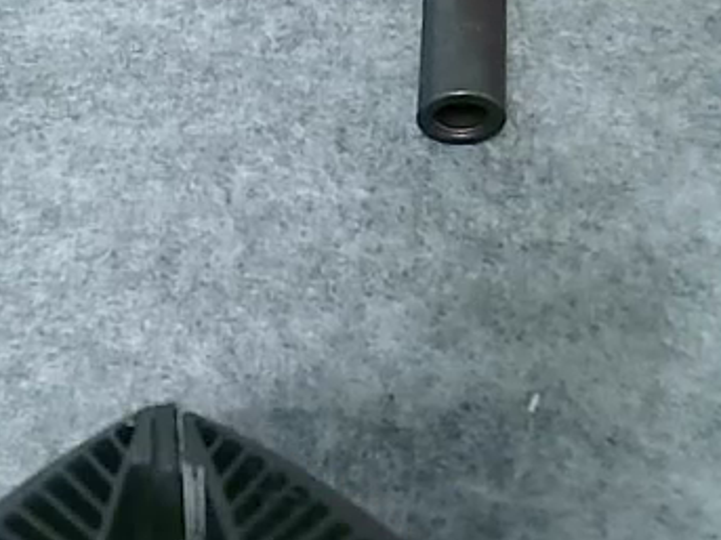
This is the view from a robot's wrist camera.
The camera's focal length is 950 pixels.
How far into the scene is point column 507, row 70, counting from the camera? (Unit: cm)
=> I'd estimate 22 centimeters.
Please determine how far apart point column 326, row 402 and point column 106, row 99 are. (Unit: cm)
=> Close to 8 centimeters.
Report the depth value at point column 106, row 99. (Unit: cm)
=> About 21 centimeters.
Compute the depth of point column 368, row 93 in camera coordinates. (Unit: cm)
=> Looks like 21 centimeters.
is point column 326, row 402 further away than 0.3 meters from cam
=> no
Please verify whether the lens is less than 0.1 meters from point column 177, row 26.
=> no
